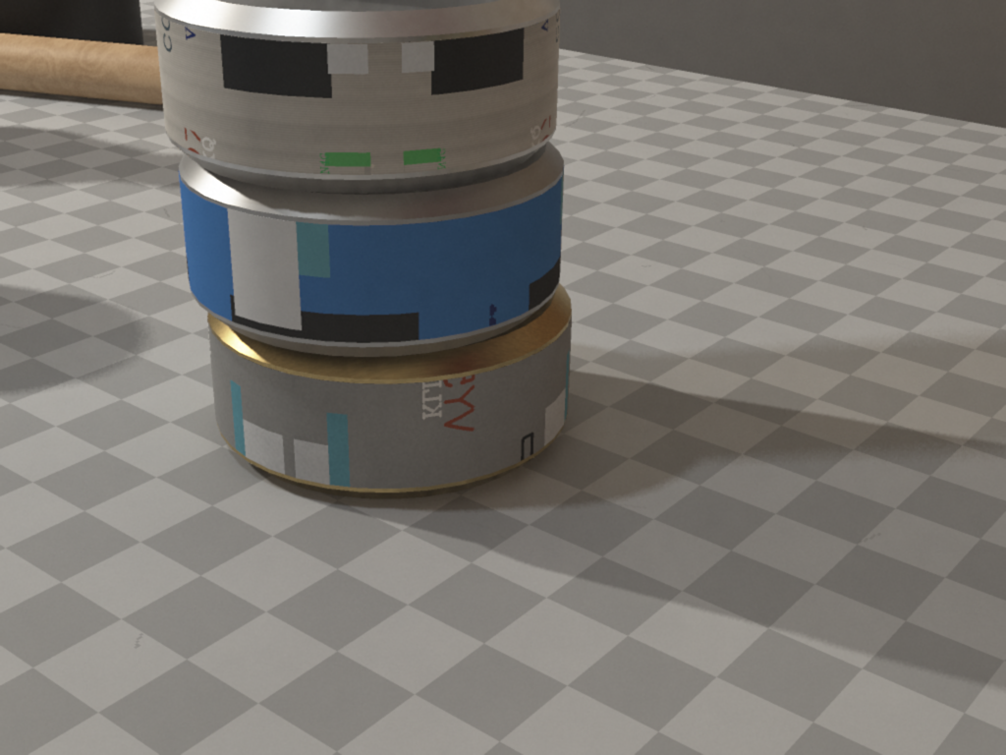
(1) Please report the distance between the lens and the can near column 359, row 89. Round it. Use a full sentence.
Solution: The photo places the can near column 359, row 89 at a depth of 10 inches.
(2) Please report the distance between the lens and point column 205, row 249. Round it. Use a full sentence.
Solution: The photo places point column 205, row 249 at a depth of 11 inches.
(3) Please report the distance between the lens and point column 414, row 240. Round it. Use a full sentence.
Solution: The photo places point column 414, row 240 at a depth of 10 inches.
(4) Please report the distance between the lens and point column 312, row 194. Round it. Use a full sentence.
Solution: The photo places point column 312, row 194 at a depth of 10 inches.
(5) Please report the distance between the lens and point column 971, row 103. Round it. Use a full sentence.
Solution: The photo places point column 971, row 103 at a depth of 124 inches.
